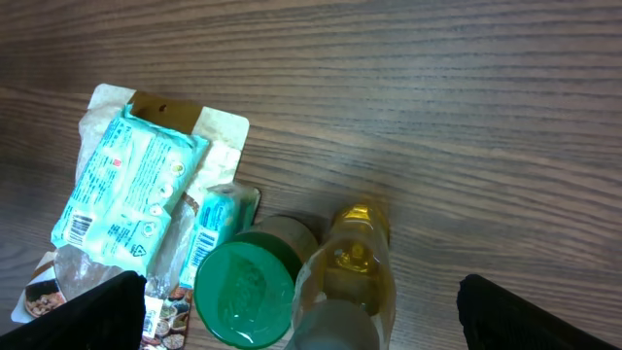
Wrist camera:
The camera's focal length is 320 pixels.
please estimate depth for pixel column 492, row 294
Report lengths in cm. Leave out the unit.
8
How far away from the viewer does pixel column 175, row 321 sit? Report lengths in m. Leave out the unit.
0.28
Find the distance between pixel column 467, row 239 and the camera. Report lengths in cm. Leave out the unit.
23
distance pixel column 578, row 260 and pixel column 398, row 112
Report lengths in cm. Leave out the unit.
16
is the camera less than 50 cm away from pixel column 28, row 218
Yep.
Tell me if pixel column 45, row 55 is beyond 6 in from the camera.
Yep.
